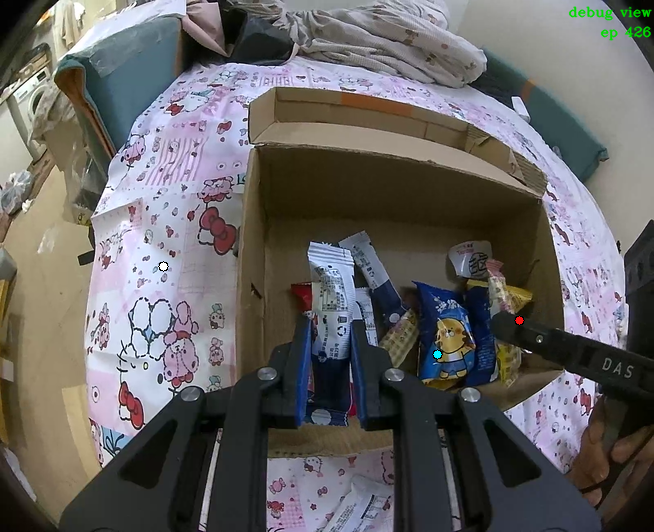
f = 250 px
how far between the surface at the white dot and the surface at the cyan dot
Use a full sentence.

In the real scene, the surface at the white dot and the surface at the cyan dot are separated by 28.4 centimetres, point to point.

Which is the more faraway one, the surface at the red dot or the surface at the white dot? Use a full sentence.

As for the surface at the red dot and the surface at the white dot, the farther away is the surface at the white dot.

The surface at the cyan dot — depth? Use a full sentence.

The surface at the cyan dot lies at roughly 19.3 centimetres from the camera.

